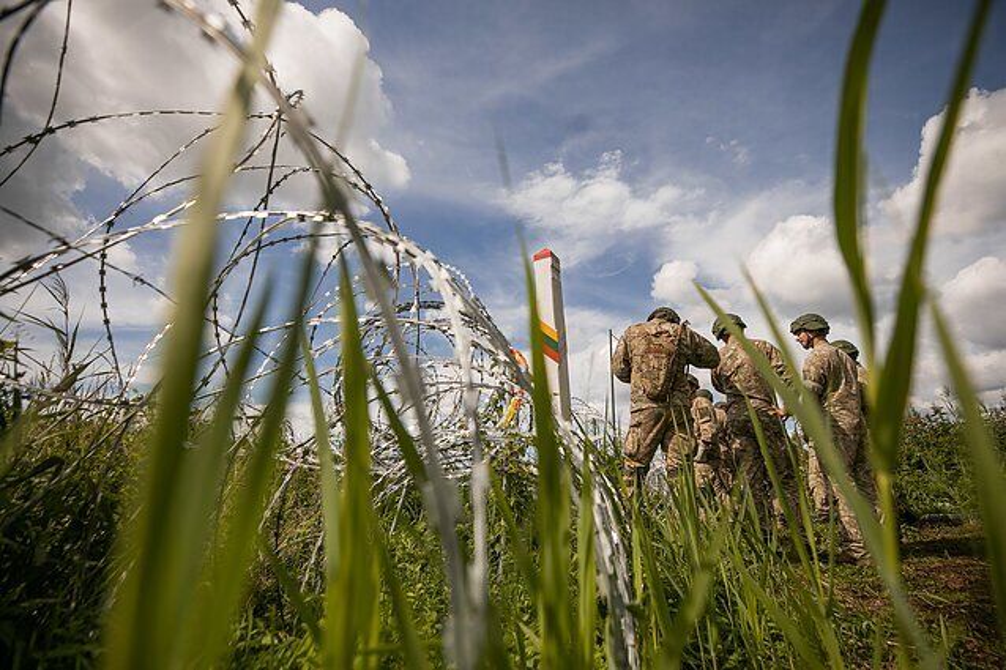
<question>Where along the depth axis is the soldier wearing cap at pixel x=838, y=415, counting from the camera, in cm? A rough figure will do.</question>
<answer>477cm.</answer>
